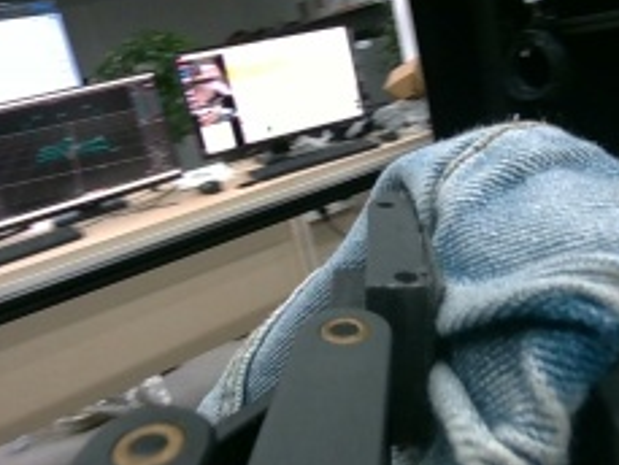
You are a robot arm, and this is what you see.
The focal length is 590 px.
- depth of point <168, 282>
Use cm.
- about 174.4 centimetres
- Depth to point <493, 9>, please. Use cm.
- about 132.2 centimetres
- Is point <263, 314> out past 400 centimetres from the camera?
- no
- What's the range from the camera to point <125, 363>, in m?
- about 1.726 metres
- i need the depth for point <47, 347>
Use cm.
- about 162.3 centimetres
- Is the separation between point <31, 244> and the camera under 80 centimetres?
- no
